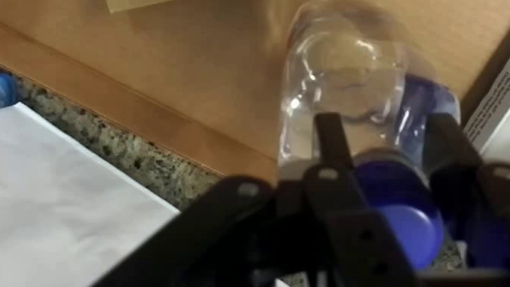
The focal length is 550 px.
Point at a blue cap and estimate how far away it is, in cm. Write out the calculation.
Location: (394, 188)
Edges: (373, 160), (438, 252)
Size in pixels = sqrt((438 - 373)**2 + (252 - 160)**2) = 113 px
True size ~ 2.9 cm
Distance = focal length * true size / size in pixels = 550 * 2.9 / 113 = 14.1 cm
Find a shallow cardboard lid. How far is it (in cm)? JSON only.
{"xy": [173, 63], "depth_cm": 38.9}
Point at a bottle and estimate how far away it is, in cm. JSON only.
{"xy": [360, 76], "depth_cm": 19.6}
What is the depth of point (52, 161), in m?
0.348
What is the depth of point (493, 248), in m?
0.114
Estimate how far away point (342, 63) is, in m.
0.201
